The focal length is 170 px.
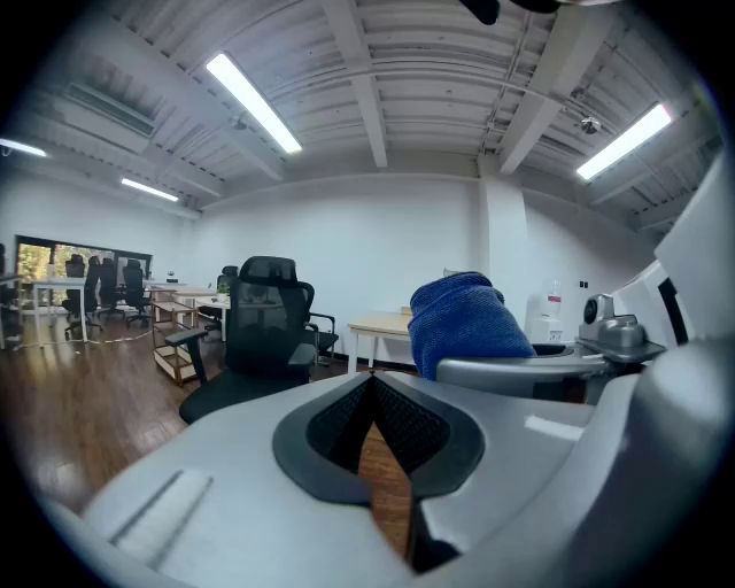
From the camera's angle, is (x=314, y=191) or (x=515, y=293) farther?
(x=314, y=191)

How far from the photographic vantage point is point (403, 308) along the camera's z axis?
6.656 feet

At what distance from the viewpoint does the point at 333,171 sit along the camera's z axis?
2.22 meters

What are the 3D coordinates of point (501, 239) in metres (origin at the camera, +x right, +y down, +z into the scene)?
(1.534, -0.566, 1.656)

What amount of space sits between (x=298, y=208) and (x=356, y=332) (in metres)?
2.18

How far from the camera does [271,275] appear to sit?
92.6 centimetres

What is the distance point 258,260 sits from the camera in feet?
2.98

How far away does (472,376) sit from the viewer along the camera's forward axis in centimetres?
8.6

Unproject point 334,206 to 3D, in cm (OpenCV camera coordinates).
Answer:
(-45.8, -116.7, 228.5)

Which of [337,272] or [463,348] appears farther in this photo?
[337,272]

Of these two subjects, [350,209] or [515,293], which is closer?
[515,293]

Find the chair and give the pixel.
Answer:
(258, 339)

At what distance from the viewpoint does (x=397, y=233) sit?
2.11 metres

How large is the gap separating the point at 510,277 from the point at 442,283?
217.2 cm

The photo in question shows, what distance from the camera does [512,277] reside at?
1.63m

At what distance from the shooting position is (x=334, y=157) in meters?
2.21

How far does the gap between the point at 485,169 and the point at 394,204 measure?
4.244ft

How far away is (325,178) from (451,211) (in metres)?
1.83
